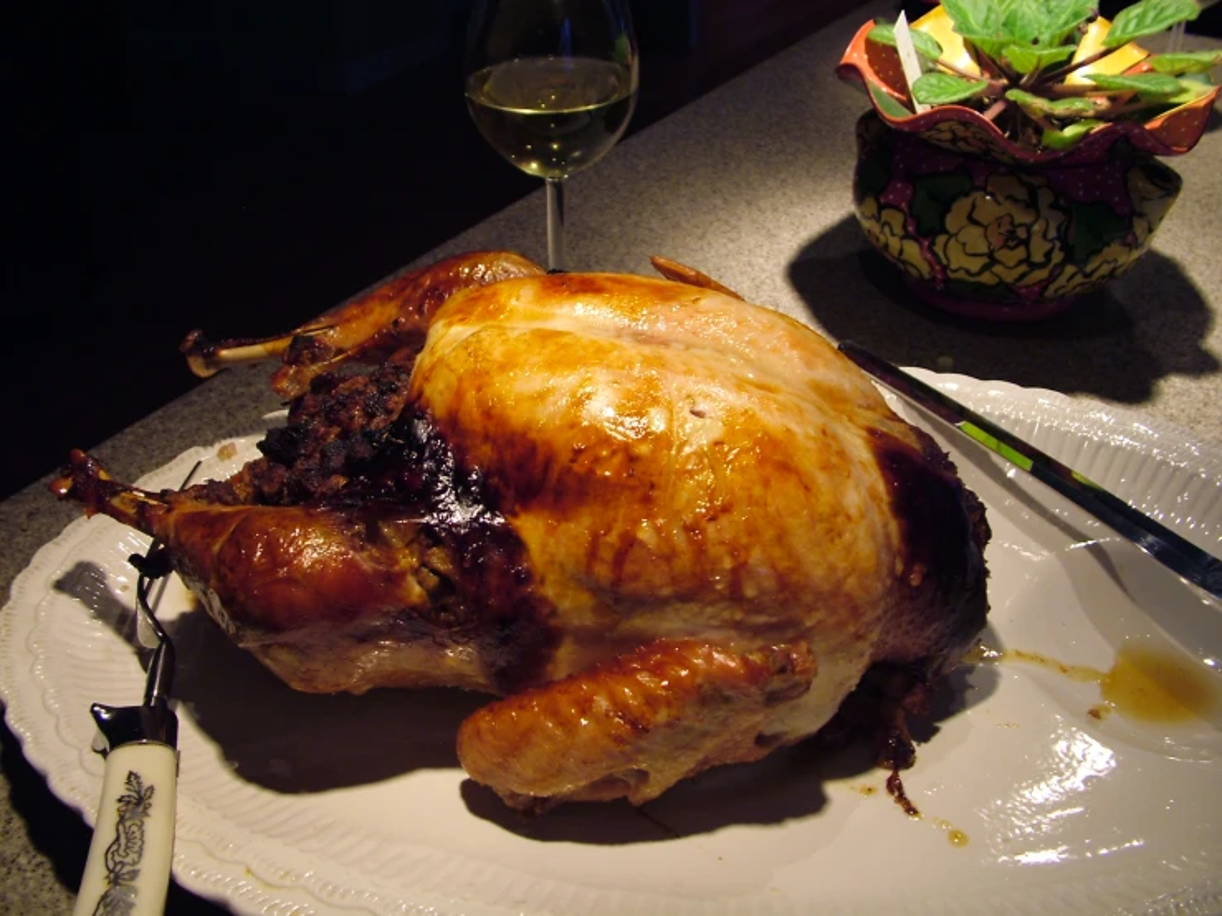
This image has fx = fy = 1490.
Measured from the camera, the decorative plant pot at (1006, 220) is 79.1 centimeters away.
